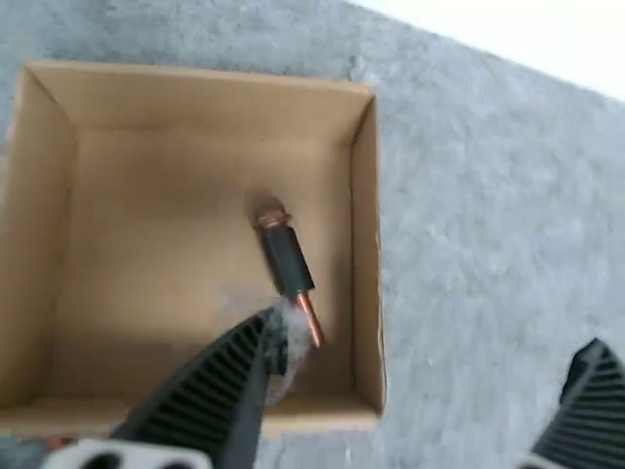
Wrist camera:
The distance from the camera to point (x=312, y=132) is 24.2 centimetres.
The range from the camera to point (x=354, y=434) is 22.0 centimetres.
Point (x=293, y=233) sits 23.0 centimetres from the camera.
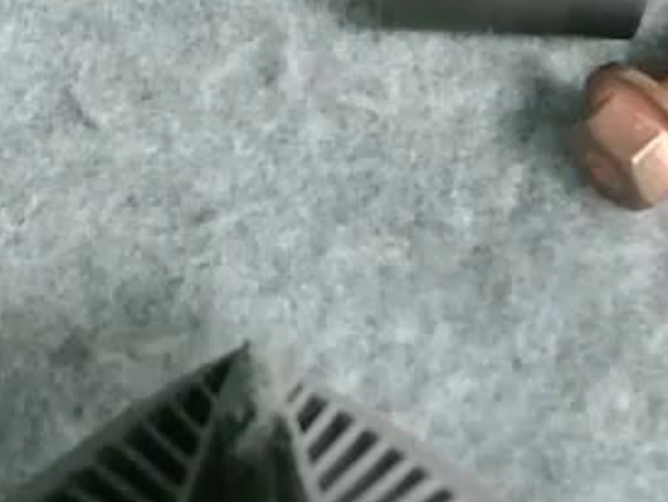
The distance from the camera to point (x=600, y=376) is 13.7 centimetres.
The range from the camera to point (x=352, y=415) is 11.6 centimetres.
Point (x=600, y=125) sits 13.0 centimetres from the camera.
